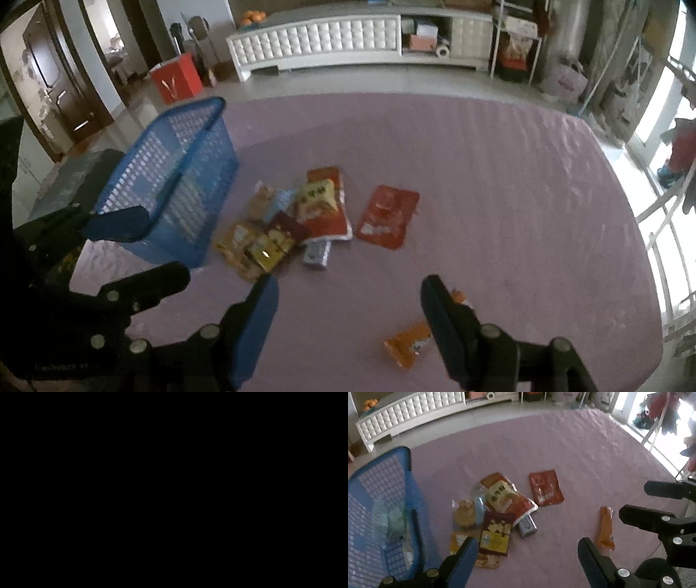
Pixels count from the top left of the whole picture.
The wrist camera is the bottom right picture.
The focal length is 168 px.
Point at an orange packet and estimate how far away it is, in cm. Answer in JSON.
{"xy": [605, 528], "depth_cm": 28.2}
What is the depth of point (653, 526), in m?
0.088
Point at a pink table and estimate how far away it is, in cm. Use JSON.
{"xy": [579, 447], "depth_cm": 44.8}
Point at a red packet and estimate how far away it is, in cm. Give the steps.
Pixel: (546, 487)
Edge pixels: (531, 491), (558, 484)
Size in the image = sqrt((558 - 531)^2 + (491 - 484)^2) = 28 px
Physical size: about 6.0 cm
Distance from the camera = focal length * physical size / size in the image = 168 * 6.0 / 28 = 36.0 cm
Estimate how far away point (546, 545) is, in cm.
27.6
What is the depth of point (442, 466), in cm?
37.6
